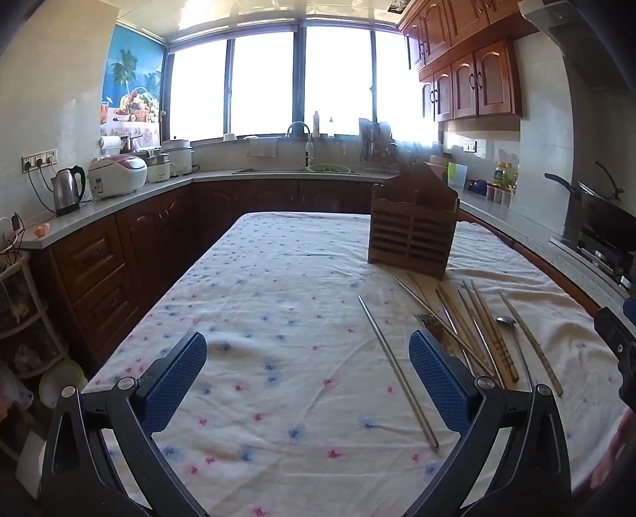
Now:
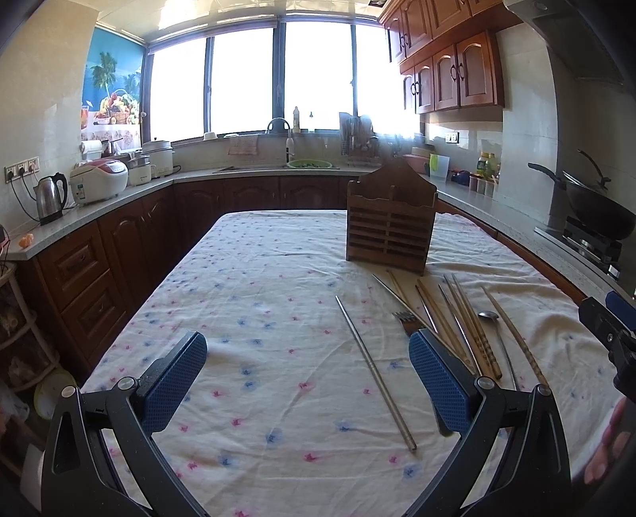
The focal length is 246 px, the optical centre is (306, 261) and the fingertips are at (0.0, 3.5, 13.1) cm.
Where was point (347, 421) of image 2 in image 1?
[370, 418]
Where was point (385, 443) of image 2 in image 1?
[408, 440]
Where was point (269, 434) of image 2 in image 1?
[292, 429]
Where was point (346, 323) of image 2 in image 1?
[369, 323]
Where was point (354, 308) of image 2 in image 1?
[377, 309]
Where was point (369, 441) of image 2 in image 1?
[392, 438]
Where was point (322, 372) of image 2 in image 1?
[346, 369]
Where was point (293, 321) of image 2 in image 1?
[317, 319]
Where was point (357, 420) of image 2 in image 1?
[381, 418]
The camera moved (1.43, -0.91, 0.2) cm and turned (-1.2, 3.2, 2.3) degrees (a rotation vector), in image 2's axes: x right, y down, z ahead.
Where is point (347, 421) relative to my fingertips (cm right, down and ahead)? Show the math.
In image 1: (370, 418)
Lens distortion: significant, but it mostly cancels in the depth
With the camera's turn undone = (370, 418) rotated by (1.2, -3.2, -2.3) degrees = (361, 406)
Shift in y = 406 − 421 = -15 px
Pixels from centre = 406 − 261 = 145 px
Depth = (focal length × move down − pixels from centre × move ahead) / shift = (246 × (-0.91) − 145 × 0.2) / (-15) = (-223.86 − 29) / (-15) = -252.86 / (-15) = 16.9 cm
Right of the camera ≈ 3.4 cm
Down from the camera ≈ 13.2 cm
Offset = (right, down, depth) − fingertips = (3.4, 13.2, 16.9) − (0.0, 3.5, 13.1) = (3.4, 9.7, 3.8) cm
Would the fingertips close on that exact spot? no
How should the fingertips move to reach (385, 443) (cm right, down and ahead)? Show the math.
In image 1: (408, 440)
Lens distortion: significant, but it mostly cancels in the depth
With the camera's turn undone = (408, 440) rotated by (1.2, -3.2, -2.3) degrees = (398, 425)
Shift in y = 425 − 443 = -18 px
Pixels from centre = 425 − 261 = 164 px
Depth = (focal length × move down − pixels from centre × move ahead) / shift = (246 × (-0.91) − 164 × 0.2) / (-18) = (-223.86 − 32.8) / (-18) = -256.66 / (-18) = 14.3 cm
Right of the camera ≈ 6.1 cm
Down from the camera ≈ 14.0 cm
Offset = (right, down, depth) − fingertips = (6.1, 14.0, 14.3) − (0.0, 3.5, 13.1) = (6.1, 10.5, 1.2) cm
Would the fingertips close on that exact spot? no
